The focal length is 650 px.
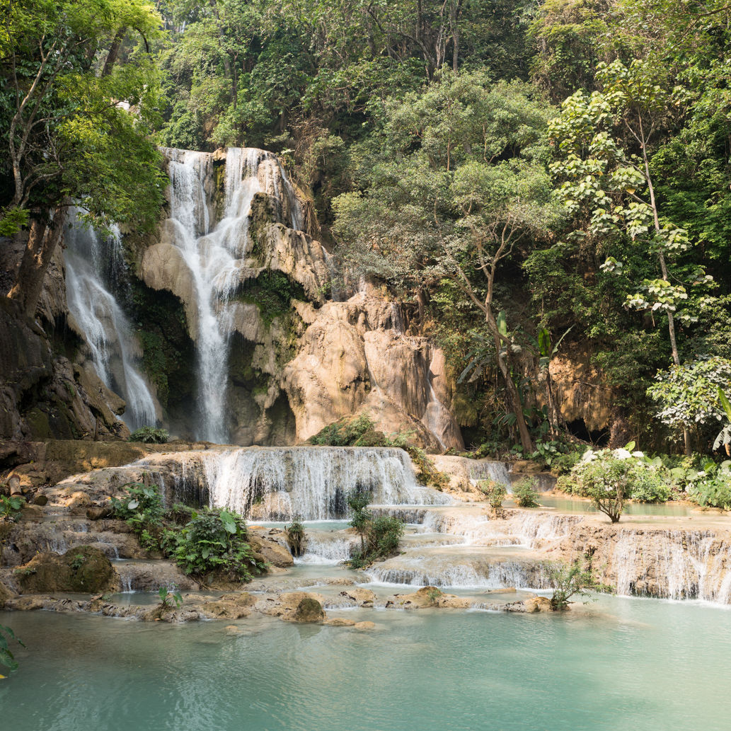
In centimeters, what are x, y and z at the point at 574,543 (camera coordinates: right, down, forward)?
(318, 271, 985)

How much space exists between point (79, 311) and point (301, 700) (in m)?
17.3

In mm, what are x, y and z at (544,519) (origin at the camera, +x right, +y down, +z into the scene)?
(3124, 2692, 11273)

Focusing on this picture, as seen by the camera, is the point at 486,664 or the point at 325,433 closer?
the point at 486,664

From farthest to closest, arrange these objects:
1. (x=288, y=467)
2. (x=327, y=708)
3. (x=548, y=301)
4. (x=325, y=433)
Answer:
(x=548, y=301), (x=325, y=433), (x=288, y=467), (x=327, y=708)

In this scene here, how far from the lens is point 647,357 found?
19797 mm

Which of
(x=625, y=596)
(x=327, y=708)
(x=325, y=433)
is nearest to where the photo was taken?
(x=327, y=708)

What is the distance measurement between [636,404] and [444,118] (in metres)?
12.3

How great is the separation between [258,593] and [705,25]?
623 inches

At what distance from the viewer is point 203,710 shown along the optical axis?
4961mm

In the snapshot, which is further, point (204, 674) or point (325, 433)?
point (325, 433)

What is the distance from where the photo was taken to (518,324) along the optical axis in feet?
78.9

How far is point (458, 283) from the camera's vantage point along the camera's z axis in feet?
69.1

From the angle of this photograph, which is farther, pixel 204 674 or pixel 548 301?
pixel 548 301

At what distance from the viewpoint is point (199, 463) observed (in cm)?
1424

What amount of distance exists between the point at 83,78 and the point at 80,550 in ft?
37.6

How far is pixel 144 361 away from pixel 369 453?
9.64m

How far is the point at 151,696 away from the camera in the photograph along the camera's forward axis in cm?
514

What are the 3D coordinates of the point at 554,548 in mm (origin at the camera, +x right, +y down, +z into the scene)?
(2950, 2861, 10086)

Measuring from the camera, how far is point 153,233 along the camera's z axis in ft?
75.6

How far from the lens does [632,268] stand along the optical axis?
67.6 feet

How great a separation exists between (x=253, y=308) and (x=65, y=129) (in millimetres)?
10122

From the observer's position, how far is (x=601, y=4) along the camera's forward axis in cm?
2561
